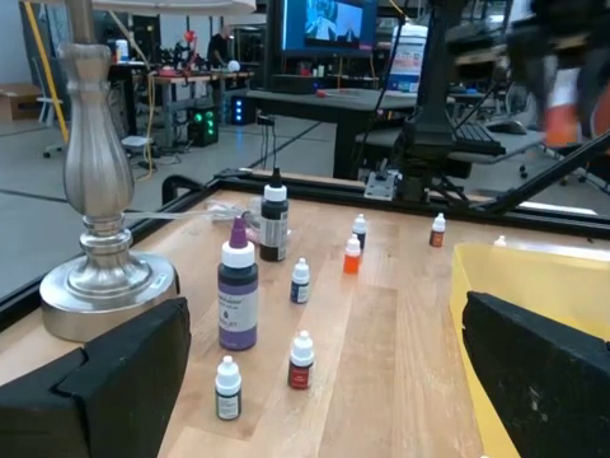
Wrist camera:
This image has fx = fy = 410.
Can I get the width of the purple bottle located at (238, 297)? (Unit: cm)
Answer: ~3.3 cm
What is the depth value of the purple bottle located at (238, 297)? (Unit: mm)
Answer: ~338 mm
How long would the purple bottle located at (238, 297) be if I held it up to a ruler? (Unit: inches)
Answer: ~4.6 in
